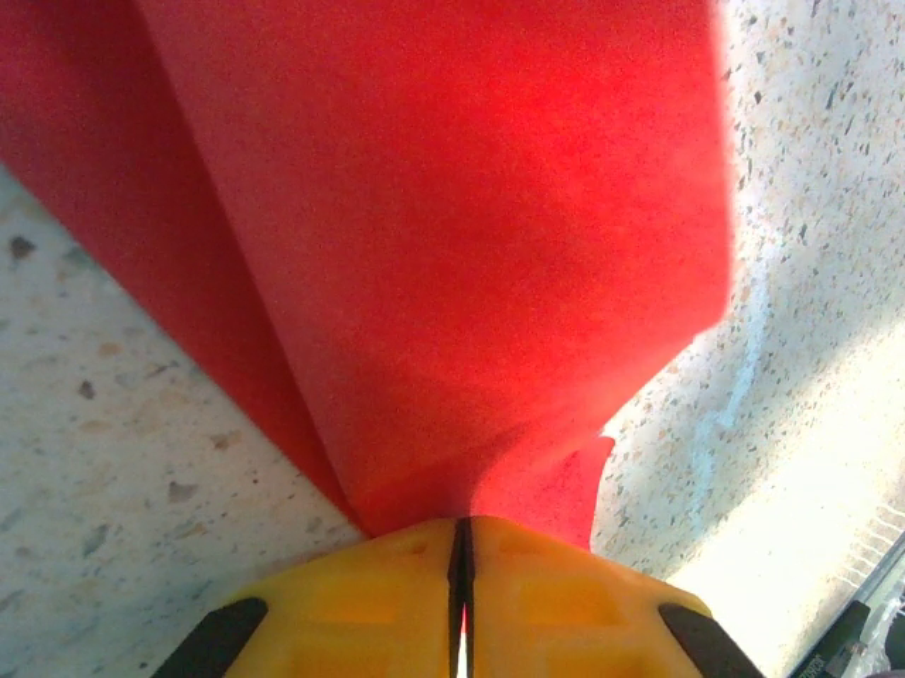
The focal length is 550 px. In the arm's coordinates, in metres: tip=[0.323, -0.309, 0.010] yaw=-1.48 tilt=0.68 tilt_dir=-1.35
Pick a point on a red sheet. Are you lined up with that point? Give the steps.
Red sheet: at (429, 226)
Spot straight below the gripper: (455, 536)
Offset right in the image ≈ -0.004 m
Offset up in the image ≈ 0.054 m
Image right, in the arm's axes = (cos(yaw), sin(yaw)) = (cos(-1.48), sin(-1.48)) = (0.091, -0.996)
Image up, in the arm's axes = (-sin(yaw), cos(yaw)) = (0.996, 0.091)
Move = offset right · image right + offset up · image up = -0.004 · (0.091, -0.996) + 0.054 · (0.996, 0.091) = (0.053, 0.009) m
Target = tip + move = (0.323, -0.309) + (0.053, 0.009) = (0.376, -0.300) m
Length of the move = √(0.053² + 0.009²) = 0.054 m
Lined up (within 0.02 m)? 0.054 ≥ 0.02, so no
